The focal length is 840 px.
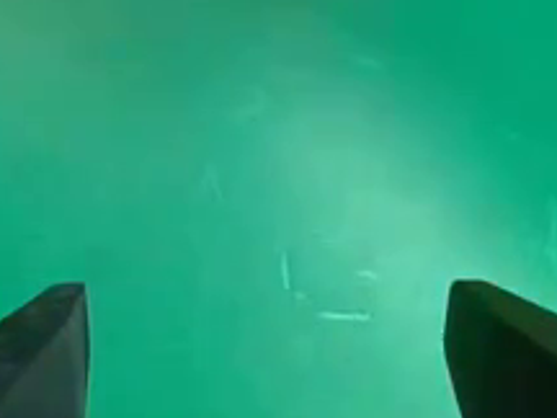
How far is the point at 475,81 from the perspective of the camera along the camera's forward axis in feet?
1.032

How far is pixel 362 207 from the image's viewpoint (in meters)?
0.325

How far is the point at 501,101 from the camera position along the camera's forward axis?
317 mm

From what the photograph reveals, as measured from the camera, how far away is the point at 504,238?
330 millimetres

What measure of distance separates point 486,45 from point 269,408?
0.165 meters

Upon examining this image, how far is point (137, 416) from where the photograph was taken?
1.131ft

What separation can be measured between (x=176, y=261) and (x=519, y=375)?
247mm

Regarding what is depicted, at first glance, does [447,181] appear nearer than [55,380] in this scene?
No

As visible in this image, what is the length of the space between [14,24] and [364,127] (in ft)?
0.449

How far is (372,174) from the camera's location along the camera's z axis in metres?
0.322

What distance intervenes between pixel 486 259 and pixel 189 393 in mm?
129

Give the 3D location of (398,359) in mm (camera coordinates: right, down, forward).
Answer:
(47, 60, 341)

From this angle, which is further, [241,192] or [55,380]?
[241,192]

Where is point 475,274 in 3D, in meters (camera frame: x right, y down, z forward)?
(0.075, 0.025, 0.333)

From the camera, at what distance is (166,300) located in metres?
0.332

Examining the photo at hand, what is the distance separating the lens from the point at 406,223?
32.7 centimetres

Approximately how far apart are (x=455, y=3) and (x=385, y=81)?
0.121 ft

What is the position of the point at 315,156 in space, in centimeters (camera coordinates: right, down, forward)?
(1.3, -2.0, 32.0)

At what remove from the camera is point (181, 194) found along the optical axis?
0.322 m

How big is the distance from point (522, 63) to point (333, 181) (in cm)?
8.1

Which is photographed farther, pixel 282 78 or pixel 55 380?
pixel 282 78
